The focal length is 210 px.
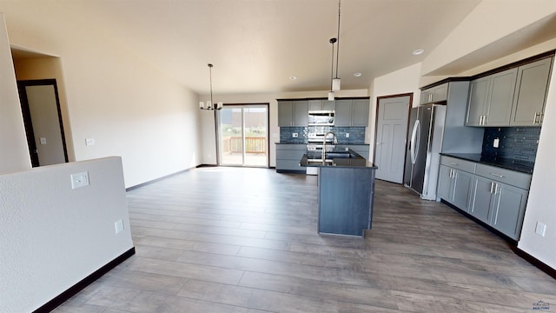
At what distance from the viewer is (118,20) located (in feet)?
11.3

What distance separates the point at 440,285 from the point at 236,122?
6339 millimetres

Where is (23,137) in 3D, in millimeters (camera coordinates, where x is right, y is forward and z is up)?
(-2802, 2285, 206)

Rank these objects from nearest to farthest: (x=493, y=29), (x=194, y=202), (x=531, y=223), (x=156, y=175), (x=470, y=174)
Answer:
(x=531, y=223), (x=493, y=29), (x=470, y=174), (x=194, y=202), (x=156, y=175)

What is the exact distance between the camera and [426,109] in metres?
3.87

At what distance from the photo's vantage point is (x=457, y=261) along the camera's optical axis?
213 cm

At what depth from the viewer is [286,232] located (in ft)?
8.91

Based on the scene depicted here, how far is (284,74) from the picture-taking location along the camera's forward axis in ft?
16.8

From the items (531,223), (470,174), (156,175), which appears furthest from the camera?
(156,175)

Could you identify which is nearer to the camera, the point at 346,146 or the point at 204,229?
the point at 204,229

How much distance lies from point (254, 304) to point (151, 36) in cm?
455

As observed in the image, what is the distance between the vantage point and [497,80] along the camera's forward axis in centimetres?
294

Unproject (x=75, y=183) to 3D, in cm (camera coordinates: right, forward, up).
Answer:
(-168, 171, -22)

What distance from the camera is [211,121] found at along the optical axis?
7.14 metres

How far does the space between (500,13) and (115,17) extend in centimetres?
538

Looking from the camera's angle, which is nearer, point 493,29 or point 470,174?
point 493,29

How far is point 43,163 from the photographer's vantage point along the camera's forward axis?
373 cm

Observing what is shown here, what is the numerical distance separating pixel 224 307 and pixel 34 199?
5.19 feet

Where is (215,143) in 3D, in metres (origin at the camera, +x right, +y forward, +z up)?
(-2.17, 7.23, 0.44)

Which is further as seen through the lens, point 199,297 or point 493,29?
point 493,29

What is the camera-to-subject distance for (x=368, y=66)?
450 cm

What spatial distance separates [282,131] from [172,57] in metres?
3.49

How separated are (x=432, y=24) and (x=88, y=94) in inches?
224
